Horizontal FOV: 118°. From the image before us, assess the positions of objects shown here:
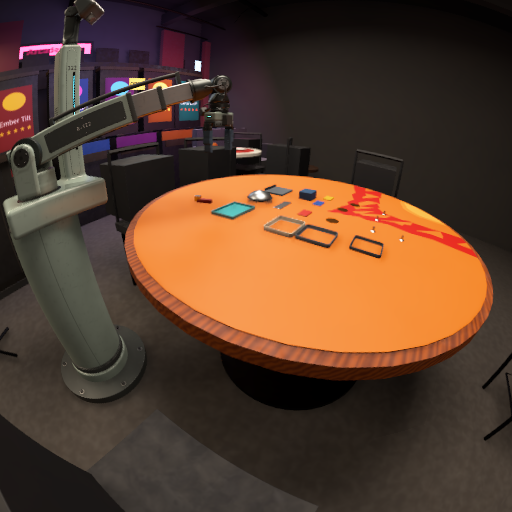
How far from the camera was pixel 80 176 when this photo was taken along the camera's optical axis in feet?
2.362

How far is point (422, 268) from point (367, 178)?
1.220 metres

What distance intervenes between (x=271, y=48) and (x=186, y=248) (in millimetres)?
4429

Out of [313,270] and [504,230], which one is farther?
[504,230]

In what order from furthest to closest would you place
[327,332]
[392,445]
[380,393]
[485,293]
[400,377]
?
1. [400,377]
2. [380,393]
3. [392,445]
4. [485,293]
5. [327,332]

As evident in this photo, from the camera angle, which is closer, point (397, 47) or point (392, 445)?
point (392, 445)

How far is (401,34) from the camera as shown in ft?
6.964

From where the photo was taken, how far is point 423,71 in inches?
88.82

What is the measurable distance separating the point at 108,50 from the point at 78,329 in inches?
159.09

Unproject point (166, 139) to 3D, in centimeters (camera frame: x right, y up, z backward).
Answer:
(-127.0, 165.3, -311.6)

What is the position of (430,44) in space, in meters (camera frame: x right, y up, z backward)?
(2.469, 2.992, -1.971)

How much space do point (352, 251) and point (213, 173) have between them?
1.367 m

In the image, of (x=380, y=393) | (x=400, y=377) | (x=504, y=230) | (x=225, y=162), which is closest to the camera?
(x=380, y=393)

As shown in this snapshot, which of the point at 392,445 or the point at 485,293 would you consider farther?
the point at 392,445

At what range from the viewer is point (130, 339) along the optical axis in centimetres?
112.6

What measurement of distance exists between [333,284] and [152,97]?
69.6 cm

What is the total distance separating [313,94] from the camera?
10.842ft

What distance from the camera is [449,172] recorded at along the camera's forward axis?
106.40 inches

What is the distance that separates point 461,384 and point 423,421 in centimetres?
38.2

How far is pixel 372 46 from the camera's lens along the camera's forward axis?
8.058 ft

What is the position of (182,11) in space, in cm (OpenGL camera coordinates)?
(-121.7, 404.7, -256.8)

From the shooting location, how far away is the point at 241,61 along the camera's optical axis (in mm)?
3591

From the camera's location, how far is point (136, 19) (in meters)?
2.458
